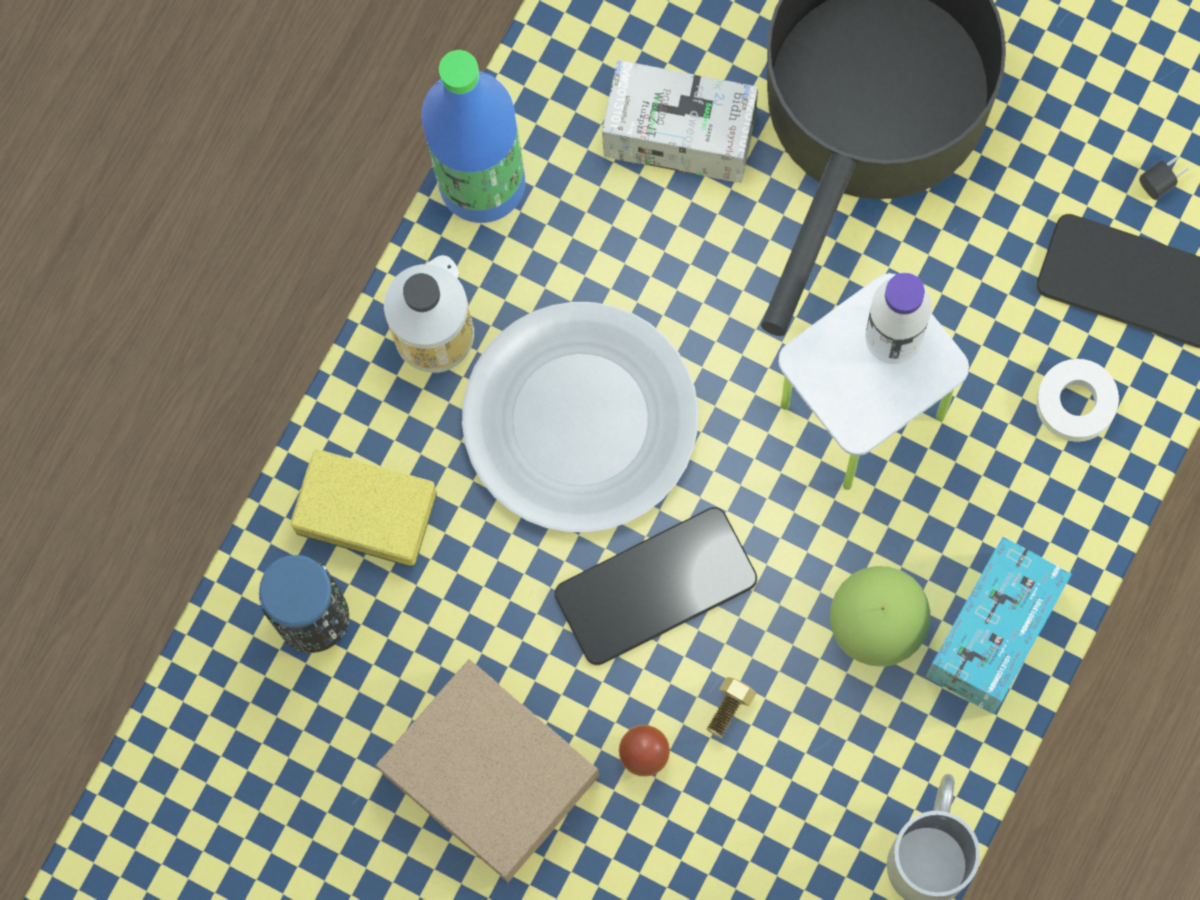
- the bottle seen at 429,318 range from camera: 2.7 meters
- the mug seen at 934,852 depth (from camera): 2.7 meters
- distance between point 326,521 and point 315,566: 0.1 meters
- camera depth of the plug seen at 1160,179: 2.8 meters
